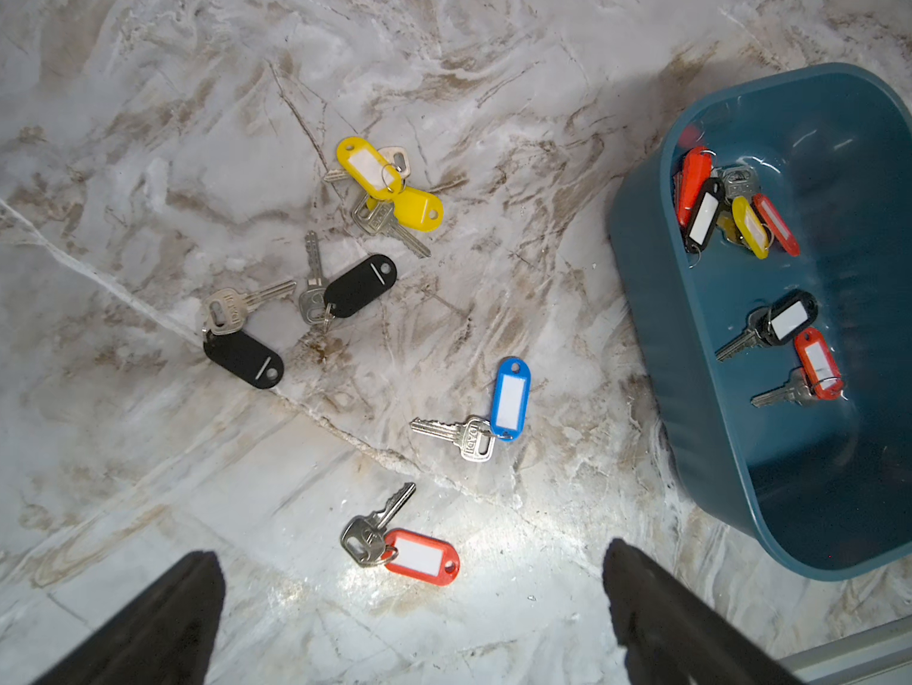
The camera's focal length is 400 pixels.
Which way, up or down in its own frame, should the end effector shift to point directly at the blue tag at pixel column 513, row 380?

down

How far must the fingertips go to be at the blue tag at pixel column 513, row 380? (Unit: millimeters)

approximately 169 millimeters

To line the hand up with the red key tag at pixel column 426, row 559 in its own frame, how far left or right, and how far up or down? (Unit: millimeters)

7 millimeters to the right, 127 millimeters down

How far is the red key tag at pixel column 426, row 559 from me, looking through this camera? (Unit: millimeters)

approximately 238 millimeters

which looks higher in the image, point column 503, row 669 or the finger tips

the finger tips

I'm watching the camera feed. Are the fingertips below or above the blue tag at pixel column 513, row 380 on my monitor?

below

